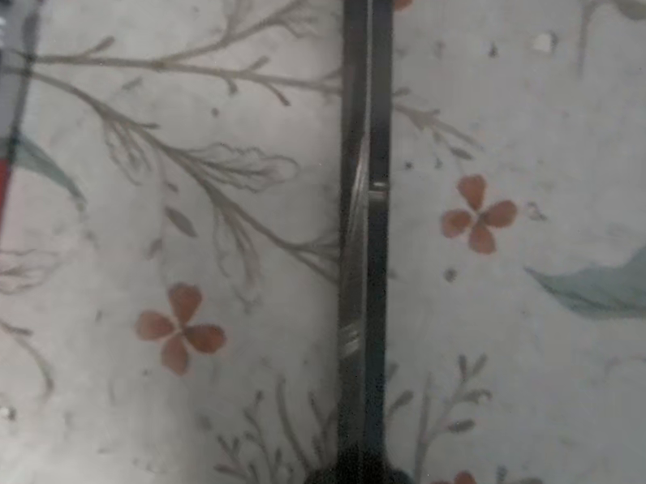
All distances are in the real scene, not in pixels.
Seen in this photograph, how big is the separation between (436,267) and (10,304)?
7.3cm

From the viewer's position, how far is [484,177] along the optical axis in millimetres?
92

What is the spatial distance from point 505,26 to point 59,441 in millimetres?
102

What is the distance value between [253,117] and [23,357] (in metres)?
0.055

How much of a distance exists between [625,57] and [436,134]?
0.035m

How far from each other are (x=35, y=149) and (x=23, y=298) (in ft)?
0.079

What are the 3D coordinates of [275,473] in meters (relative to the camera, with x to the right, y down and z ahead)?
(-0.008, 0.038, 0.101)

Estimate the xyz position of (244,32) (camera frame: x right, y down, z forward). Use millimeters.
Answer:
(-13, -33, 90)

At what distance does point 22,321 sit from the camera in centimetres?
9.9

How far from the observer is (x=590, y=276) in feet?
0.309

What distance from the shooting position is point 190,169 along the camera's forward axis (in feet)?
0.309

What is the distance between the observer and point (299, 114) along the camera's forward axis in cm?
9.2

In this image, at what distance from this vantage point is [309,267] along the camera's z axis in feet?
0.314

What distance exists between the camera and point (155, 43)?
9.1 cm

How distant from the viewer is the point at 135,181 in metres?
0.095

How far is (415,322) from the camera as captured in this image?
3.80 inches

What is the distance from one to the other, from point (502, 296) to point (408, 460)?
0.106ft

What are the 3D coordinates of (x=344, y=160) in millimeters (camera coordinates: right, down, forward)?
(4, -13, 91)
